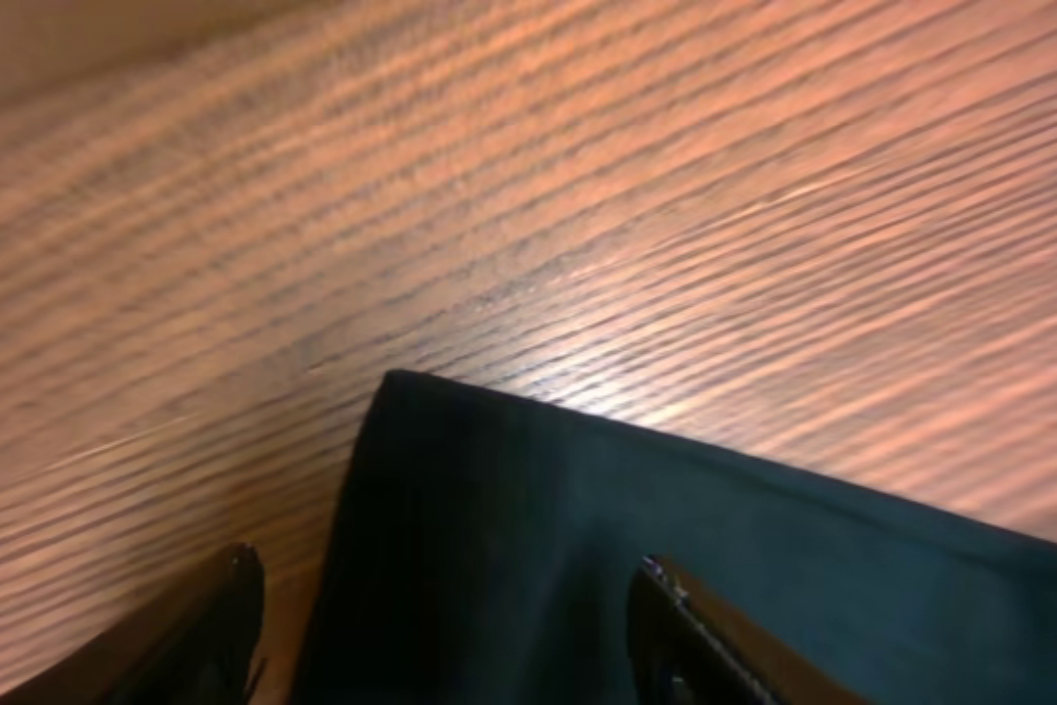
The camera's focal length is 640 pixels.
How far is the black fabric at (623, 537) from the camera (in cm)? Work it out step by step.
Physical span ~ 13.4 cm
Edges: (333, 537), (1028, 537)
Span in the image = 1028 - 333 = 695 px
Depth = focal length * physical span / span in the image = 640 * 13.4 / 695 = 12.3 cm
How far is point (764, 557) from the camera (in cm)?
12.1
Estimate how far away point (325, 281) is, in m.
0.133
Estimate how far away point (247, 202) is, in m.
0.137
